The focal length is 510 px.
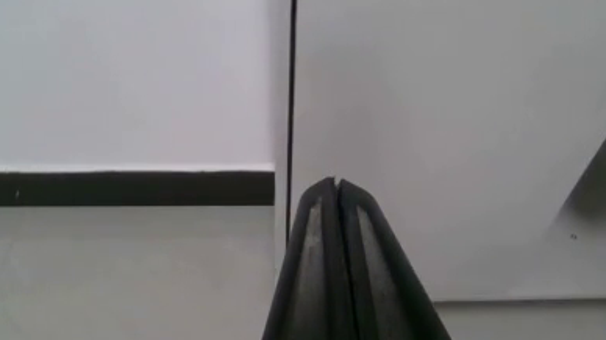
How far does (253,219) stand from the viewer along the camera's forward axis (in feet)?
2.325

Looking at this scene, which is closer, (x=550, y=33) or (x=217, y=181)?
(x=550, y=33)

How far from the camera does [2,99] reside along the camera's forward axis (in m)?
0.595

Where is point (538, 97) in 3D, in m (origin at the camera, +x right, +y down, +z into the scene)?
(0.151, -0.046, 0.335)

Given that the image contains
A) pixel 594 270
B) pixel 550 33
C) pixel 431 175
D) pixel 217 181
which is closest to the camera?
pixel 550 33

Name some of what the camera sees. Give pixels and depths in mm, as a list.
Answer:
- floor tiles (32,337): 586 mm

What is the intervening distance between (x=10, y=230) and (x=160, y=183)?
21.8 cm

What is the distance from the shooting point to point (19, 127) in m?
0.623

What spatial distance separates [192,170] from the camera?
68.0 cm

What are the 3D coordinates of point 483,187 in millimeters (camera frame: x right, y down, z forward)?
(137, 14, 393)

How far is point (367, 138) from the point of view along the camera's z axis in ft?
1.141

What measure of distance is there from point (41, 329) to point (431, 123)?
52.4 centimetres

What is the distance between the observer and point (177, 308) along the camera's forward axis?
2.037 ft

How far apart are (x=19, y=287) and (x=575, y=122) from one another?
63.9 cm

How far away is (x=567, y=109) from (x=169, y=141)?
46.2 cm

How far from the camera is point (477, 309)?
61.8 centimetres

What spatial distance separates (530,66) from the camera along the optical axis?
1.040ft

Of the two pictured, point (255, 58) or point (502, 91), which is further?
point (255, 58)
